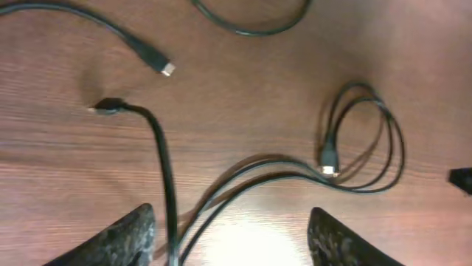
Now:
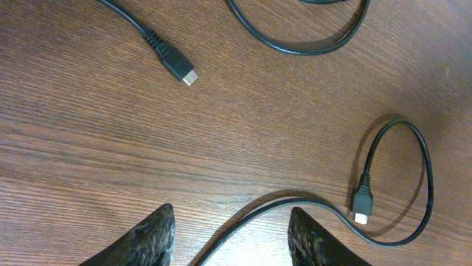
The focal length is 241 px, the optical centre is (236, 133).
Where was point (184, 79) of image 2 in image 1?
[164, 71]
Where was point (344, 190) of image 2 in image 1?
[312, 146]
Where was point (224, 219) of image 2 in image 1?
[213, 179]
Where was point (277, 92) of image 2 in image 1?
[245, 71]
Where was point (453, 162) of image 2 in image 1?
[410, 112]
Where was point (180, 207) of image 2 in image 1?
[175, 175]
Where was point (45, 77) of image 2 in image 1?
[51, 84]
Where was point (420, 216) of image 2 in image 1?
[383, 161]
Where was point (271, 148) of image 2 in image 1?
[245, 118]
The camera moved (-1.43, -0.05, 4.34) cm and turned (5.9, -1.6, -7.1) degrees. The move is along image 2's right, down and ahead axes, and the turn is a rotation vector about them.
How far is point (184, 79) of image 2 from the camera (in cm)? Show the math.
In image 1: (164, 71)
Lens distortion: small
Without the rotation = (164, 71) rotated by (-5.9, 1.6, 7.1) degrees = (179, 89)
Disparity in y = 89 - 79 = 10 px
Pixels from centre = 89 - 133 = -44 px
Depth = (focal length × move down - pixels from centre × move ahead) / disparity = (241 × (-0.05) - (-44) × 4.34) / 10 = (-12.05 - (-190.96)) / 10 = 178.91 / 10 = 17.9 cm
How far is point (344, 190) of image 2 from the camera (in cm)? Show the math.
In image 1: (312, 146)
Lens distortion: small
Without the rotation = (312, 146) rotated by (-5.9, 1.6, 7.1) degrees = (317, 181)
Disparity in x = 317 - 344 = -27 px
Pixels from centre = 317 - 236 = 81 px
Depth = (focal length × move right - pixels from centre × move ahead) / disparity = (241 × (-1.43) - 81 × 4.34) / (-27) = (-344.63 - 351.54) / (-27) = -696.17 / (-27) = 25.8 cm
